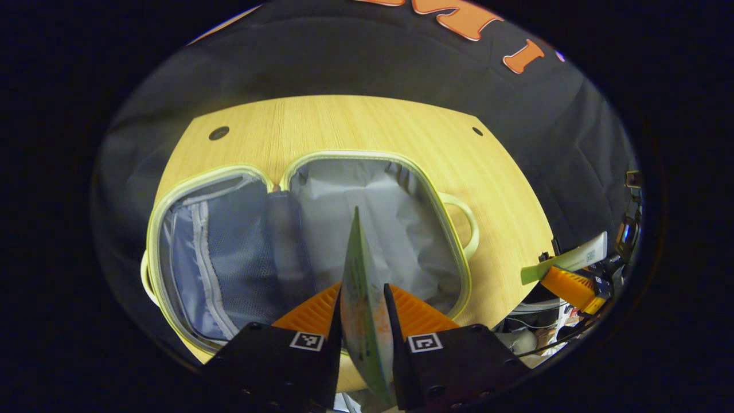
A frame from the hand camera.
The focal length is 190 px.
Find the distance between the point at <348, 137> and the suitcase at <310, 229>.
The distance is about 26.2 cm.

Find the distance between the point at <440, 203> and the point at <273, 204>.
The distance is about 23.7 cm.

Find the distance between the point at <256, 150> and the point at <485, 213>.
The distance is about 55.9 cm.

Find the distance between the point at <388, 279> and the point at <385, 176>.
The distance is about 20.1 cm.

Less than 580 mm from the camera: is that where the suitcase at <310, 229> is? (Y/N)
Y

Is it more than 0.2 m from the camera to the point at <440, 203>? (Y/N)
Y

